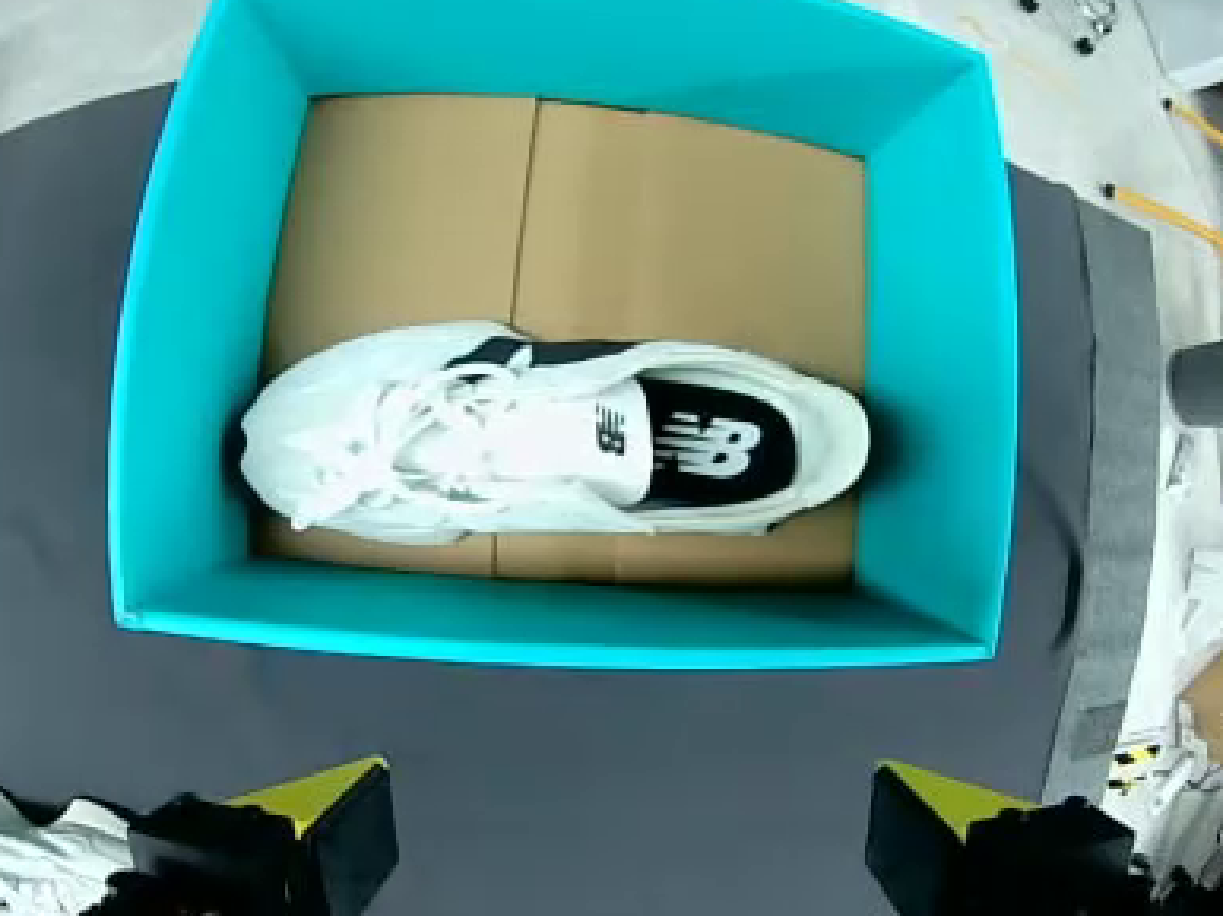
the shoe at (429, 432) measured width ... 79 mm
the tongue at (546, 438) depth estimate ... 265 mm
deeper of the shoe at (429, 432) and the black insole at (723, 448) ... The black insole
